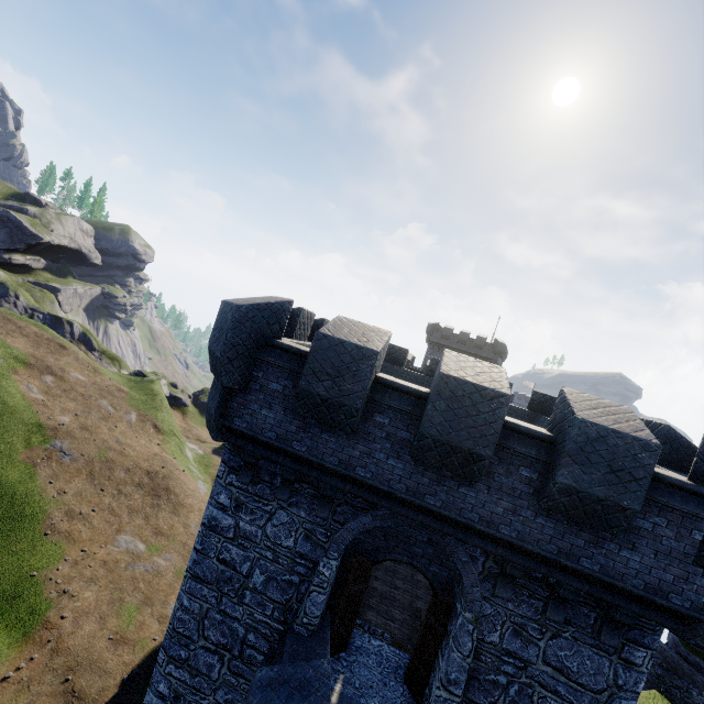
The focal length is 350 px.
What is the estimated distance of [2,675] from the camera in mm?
14352

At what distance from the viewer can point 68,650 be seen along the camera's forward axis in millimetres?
15781

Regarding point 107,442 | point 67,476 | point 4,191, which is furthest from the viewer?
point 4,191

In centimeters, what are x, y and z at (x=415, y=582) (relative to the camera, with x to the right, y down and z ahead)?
(227, 828, 1265)

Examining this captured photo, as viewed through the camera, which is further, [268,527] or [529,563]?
[268,527]

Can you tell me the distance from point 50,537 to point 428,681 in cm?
2388

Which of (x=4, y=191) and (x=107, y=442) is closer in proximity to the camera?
(x=107, y=442)

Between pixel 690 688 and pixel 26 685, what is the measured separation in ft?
111

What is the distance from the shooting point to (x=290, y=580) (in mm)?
8102

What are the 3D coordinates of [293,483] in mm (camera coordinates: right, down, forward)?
(-1344, 3002, 8039)

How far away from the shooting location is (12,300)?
46.1m

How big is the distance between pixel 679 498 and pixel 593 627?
3054 millimetres

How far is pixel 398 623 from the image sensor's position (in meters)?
10.5

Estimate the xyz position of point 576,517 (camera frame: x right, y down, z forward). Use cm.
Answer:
(404, 298, 633)

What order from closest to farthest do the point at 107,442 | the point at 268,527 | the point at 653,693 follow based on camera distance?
1. the point at 268,527
2. the point at 653,693
3. the point at 107,442

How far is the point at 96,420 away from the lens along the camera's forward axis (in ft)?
103

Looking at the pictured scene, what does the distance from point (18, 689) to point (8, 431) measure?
59.6 ft

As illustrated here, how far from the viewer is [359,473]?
7398 millimetres

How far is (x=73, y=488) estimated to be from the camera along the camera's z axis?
24.4 meters

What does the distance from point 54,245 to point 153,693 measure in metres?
80.7

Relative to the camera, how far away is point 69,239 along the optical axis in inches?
2689

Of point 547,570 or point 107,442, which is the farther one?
point 107,442

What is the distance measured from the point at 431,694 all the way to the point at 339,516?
4206 mm
